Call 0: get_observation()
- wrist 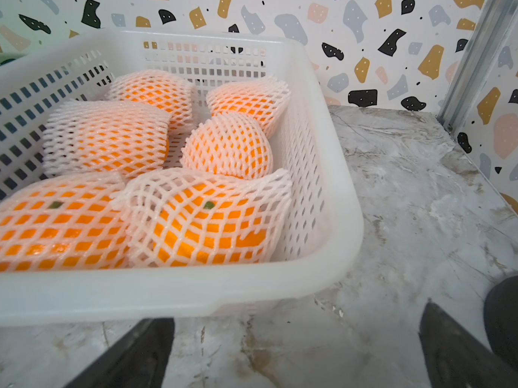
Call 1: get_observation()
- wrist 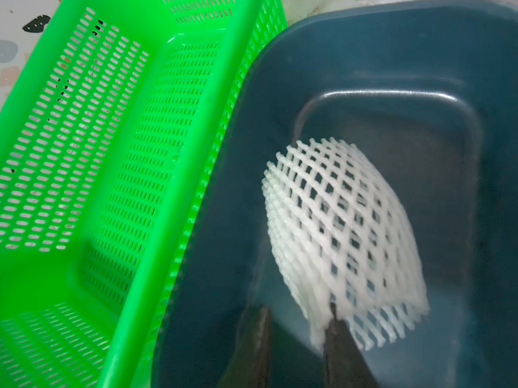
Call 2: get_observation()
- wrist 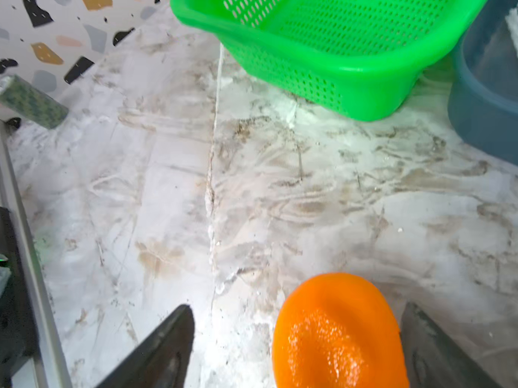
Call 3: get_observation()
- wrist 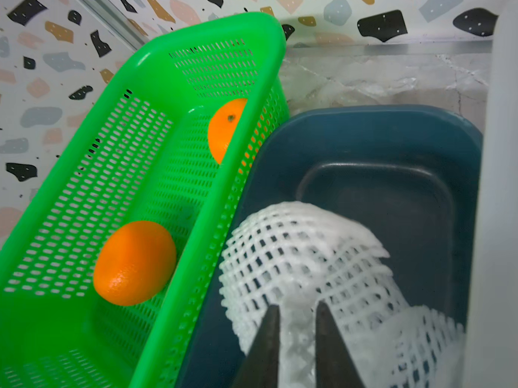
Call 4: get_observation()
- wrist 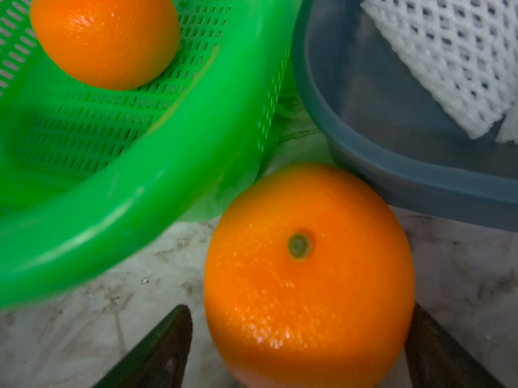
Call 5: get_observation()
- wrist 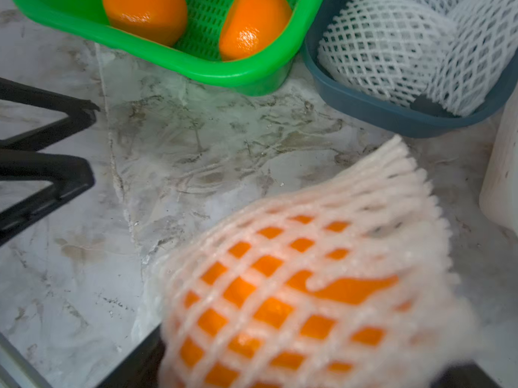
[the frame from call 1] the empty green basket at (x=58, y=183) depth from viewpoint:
269 mm
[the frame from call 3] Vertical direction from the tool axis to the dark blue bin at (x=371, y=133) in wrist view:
up
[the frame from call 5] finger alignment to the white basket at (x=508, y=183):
109 mm right, 25 mm up
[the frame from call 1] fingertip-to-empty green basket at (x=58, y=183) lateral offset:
256 mm left
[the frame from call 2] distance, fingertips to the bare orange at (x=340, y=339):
52 mm
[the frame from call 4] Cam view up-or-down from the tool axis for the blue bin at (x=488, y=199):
up
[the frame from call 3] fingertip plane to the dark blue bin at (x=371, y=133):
128 mm
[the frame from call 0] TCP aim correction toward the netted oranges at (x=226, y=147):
65 mm left, 7 mm up
